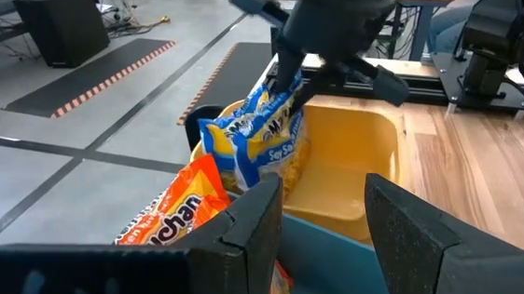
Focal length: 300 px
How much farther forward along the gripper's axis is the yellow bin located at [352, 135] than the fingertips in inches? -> 10.4 inches.
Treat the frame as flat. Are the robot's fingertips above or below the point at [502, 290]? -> Above.
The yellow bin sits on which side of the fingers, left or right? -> Right.
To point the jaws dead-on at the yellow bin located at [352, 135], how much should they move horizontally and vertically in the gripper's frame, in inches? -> 2.2 inches to the right; 3.0 inches down.
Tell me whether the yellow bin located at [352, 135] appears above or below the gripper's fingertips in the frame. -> Above.
